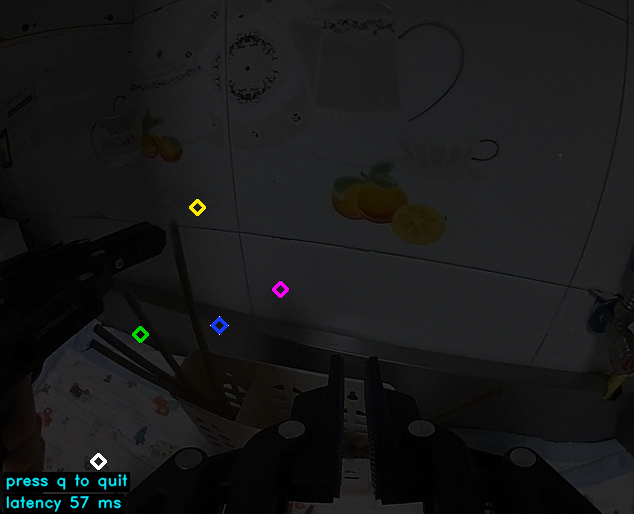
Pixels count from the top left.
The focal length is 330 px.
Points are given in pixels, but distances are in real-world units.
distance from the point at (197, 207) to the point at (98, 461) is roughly 0.358 m
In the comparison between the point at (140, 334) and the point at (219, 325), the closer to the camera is the point at (219, 325).
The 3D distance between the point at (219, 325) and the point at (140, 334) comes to 0.192 m.
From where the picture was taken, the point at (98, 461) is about 0.304 m away.
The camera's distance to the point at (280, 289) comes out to 0.359 m.
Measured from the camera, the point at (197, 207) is 0.340 m away.
